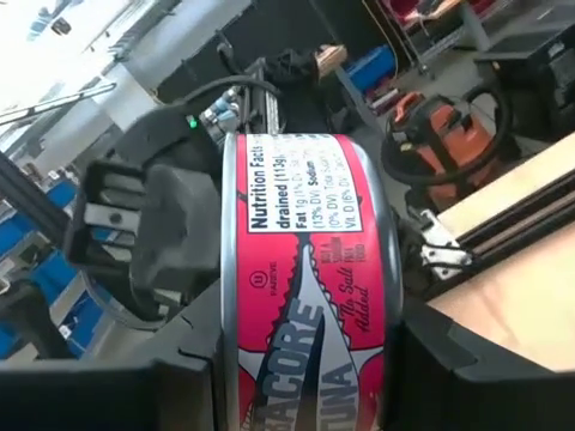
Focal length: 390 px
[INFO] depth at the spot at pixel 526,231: 1.8 feet
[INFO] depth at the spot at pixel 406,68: 12.2 feet
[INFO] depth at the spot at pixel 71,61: 13.3 feet
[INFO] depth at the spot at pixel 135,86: 14.0 feet
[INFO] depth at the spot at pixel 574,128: 6.1 feet
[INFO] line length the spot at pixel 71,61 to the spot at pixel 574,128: 14.6 feet
